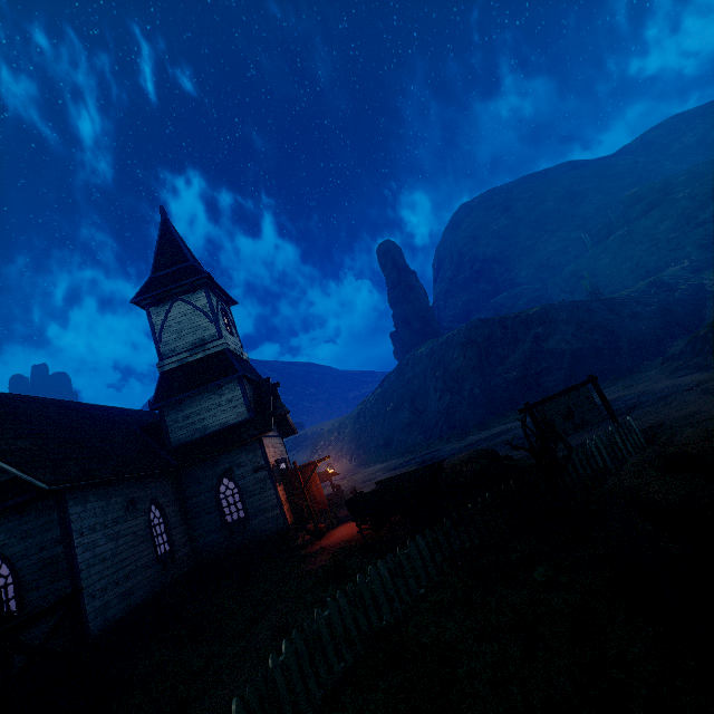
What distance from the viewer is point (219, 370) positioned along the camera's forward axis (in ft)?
54.7

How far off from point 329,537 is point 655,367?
27.6m

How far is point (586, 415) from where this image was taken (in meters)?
11.0

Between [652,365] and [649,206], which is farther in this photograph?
[649,206]

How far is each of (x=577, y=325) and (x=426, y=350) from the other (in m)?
25.5

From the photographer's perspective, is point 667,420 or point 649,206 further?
point 649,206

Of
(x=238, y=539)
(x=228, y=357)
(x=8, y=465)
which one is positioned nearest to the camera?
(x=8, y=465)

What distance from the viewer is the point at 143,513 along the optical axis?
12.8 meters

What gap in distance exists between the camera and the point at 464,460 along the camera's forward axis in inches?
368

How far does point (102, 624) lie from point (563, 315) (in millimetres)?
42249

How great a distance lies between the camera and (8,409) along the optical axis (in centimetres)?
1308

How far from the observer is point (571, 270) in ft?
228

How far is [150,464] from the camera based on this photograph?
13836mm

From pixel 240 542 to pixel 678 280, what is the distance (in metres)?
54.8

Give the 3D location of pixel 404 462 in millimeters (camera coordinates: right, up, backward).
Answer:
(4275, -9505, -32188)

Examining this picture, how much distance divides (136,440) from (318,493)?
8.70 m

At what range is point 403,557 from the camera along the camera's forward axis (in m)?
6.72

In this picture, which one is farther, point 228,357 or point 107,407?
point 107,407

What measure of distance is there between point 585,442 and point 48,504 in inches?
689

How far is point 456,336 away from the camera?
5197 cm

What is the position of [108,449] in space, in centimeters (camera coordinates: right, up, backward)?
(-944, -350, -1358)

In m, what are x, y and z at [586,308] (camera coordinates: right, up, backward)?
(25.05, 5.30, -39.00)

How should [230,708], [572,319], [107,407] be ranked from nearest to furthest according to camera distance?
[230,708] → [107,407] → [572,319]
